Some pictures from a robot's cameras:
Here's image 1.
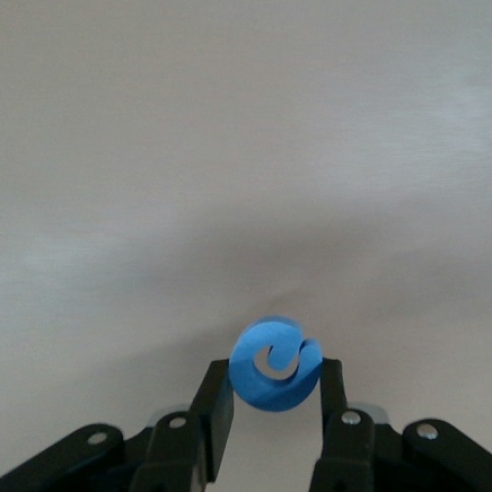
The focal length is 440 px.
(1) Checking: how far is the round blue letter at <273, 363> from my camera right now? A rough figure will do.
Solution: 15 centimeters
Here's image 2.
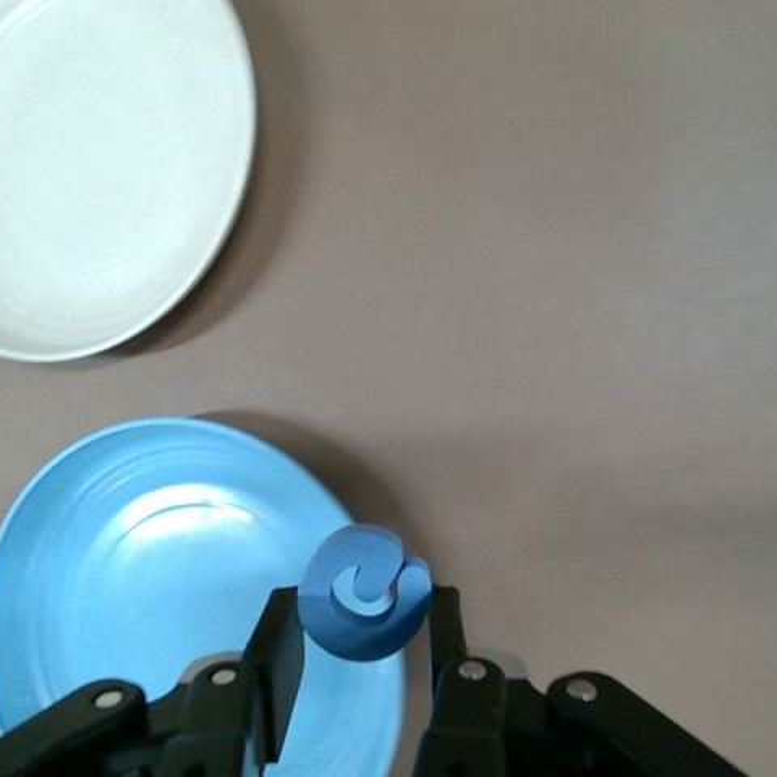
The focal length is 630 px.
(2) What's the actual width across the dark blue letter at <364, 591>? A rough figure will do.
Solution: 3 centimeters
